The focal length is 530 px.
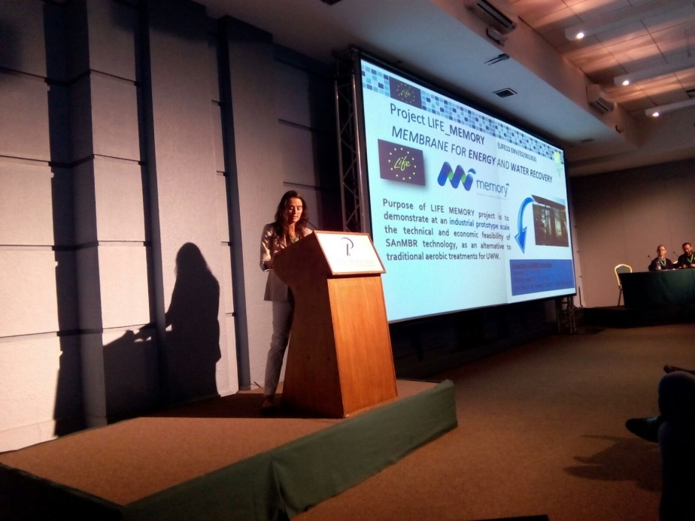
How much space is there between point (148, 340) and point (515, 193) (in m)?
4.63

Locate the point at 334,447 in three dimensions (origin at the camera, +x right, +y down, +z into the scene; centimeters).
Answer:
(-5, 78, 220)

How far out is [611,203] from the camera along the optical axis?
1071 centimetres

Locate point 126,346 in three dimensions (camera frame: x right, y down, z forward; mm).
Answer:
(-1245, 488, 2980)

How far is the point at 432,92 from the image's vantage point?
5.03 m

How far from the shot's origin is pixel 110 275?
2922 millimetres

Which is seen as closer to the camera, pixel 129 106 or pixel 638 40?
pixel 129 106

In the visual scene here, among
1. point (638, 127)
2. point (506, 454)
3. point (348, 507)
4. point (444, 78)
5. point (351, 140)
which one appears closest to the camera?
point (348, 507)

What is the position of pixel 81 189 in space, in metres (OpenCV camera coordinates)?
(-1.49, -0.40, 2.97)

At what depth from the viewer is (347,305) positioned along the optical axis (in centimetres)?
251

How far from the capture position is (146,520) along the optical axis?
1479 millimetres

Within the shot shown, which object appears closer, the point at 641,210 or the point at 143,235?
the point at 143,235

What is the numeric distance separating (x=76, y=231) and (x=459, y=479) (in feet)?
7.96

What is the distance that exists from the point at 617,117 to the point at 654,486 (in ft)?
25.3

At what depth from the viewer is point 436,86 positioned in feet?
17.1

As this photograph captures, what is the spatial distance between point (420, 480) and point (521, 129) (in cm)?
551

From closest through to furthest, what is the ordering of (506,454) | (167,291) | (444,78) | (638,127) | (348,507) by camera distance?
(348,507) < (506,454) < (167,291) < (444,78) < (638,127)

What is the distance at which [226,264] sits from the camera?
362cm

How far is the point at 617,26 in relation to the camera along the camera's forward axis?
544 cm

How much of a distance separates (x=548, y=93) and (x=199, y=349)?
16.5ft

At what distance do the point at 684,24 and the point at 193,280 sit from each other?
19.6 feet

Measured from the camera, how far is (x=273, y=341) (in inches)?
109

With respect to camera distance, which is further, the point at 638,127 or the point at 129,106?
the point at 638,127
